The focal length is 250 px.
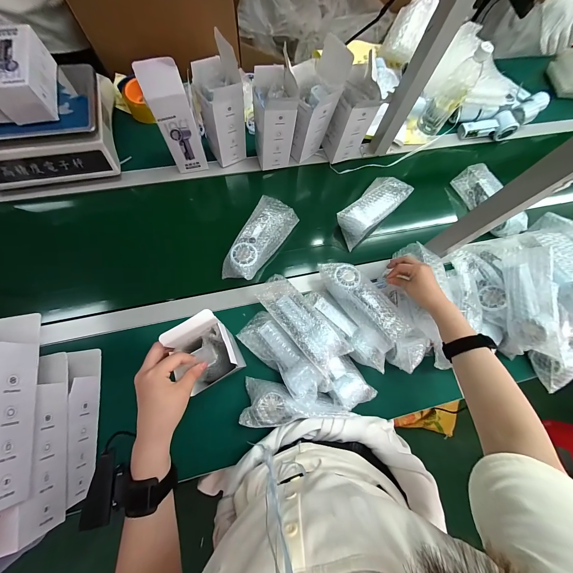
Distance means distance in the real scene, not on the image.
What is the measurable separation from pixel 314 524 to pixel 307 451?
0.537 feet

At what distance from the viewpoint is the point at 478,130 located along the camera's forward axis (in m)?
0.733

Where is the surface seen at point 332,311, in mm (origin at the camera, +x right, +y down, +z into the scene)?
(97, 54, 535)

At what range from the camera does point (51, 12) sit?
626 mm

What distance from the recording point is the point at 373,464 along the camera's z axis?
1.306ft

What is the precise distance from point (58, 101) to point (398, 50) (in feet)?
2.711

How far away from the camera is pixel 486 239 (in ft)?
2.270

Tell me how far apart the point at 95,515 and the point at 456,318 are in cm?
54.3

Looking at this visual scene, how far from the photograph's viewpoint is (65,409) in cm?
41.2

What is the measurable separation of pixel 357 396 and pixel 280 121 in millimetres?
577

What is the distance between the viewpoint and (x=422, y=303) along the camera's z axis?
454 millimetres

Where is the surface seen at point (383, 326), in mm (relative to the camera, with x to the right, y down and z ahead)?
(176, 73, 464)

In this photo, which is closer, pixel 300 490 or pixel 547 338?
pixel 300 490

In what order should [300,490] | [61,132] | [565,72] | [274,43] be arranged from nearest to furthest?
[300,490], [61,132], [565,72], [274,43]

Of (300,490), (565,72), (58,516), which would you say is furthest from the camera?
(565,72)

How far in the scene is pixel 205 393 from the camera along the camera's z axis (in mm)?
492

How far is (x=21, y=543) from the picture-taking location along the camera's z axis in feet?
1.009

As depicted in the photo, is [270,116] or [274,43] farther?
[274,43]

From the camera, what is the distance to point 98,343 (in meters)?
0.505

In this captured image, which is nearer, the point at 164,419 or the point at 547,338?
the point at 164,419

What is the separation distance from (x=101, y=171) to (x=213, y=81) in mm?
323

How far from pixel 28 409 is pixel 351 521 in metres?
0.425

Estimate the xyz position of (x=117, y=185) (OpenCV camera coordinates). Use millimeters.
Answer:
(-416, -249, 627)
